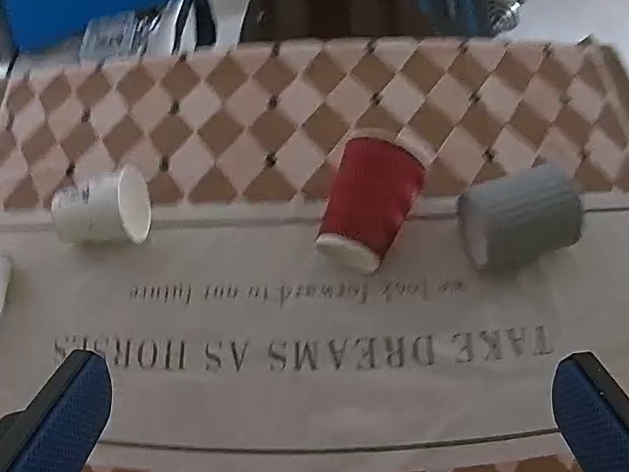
Query: At which pixel can you see a grey ribbed cup, and how far away, in inches?
Result: (519,217), 18 inches
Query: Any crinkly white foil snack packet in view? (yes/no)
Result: no
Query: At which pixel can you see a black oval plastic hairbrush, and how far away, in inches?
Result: not found
Query: Find a red cup. Give the pixel, then the depth in inches.
Result: (370,204), 19 inches
